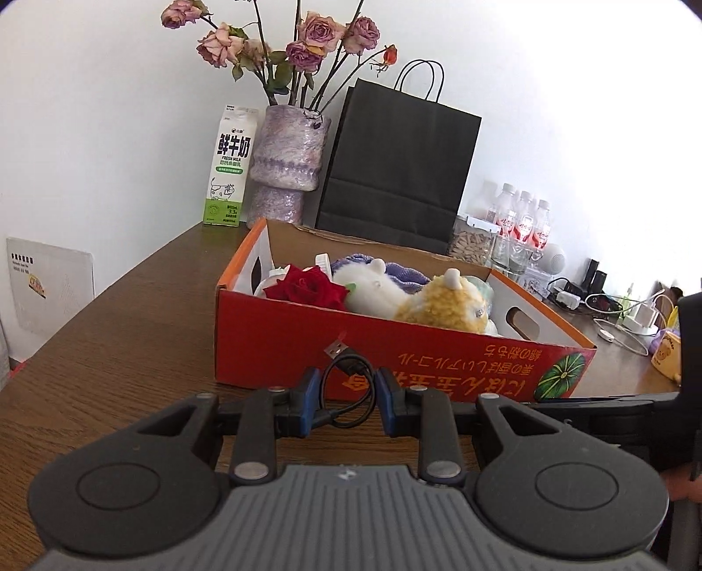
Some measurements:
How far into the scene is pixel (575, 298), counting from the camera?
It's 66.8 cm away.

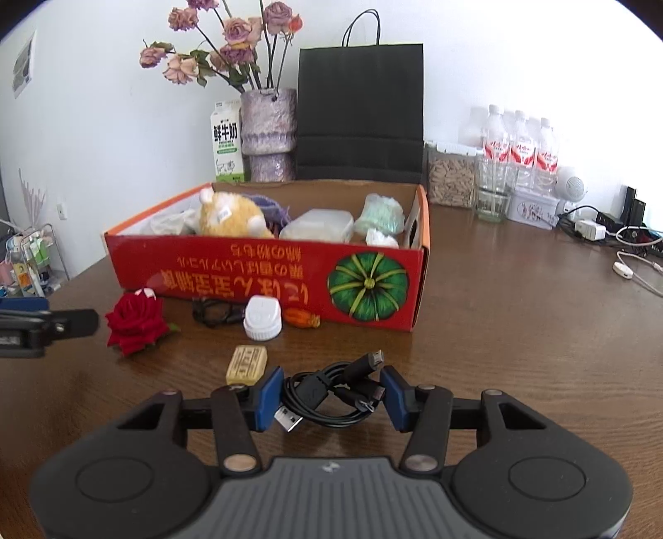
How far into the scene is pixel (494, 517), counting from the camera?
It's 3.7 cm away.

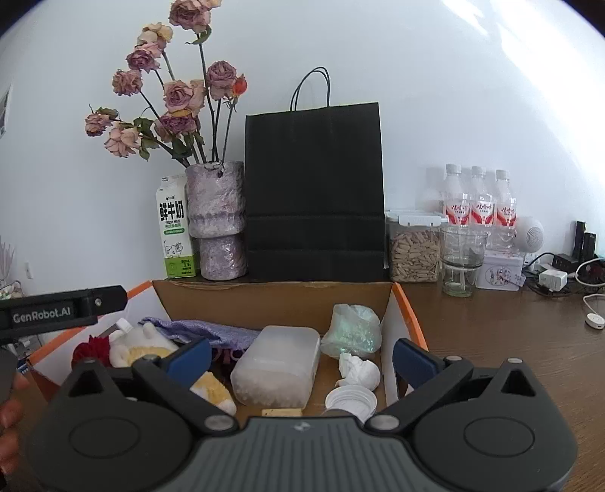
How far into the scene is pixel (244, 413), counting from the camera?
It's 22.2 cm away.

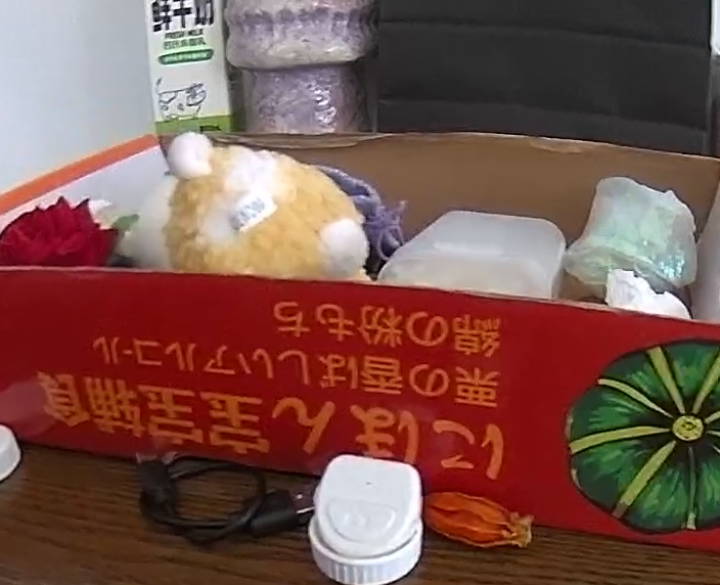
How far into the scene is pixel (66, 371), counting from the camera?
It's 23.6 cm away.

